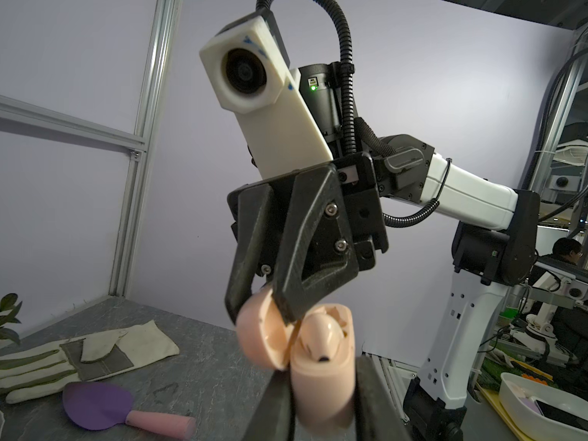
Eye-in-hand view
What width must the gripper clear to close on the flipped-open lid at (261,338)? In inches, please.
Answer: About 0.6 in.
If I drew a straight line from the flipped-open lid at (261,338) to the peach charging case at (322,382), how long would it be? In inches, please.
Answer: About 0.9 in.
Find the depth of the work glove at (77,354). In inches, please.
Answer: About 18.5 in.
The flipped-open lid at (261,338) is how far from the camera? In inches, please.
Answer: About 3.1 in.
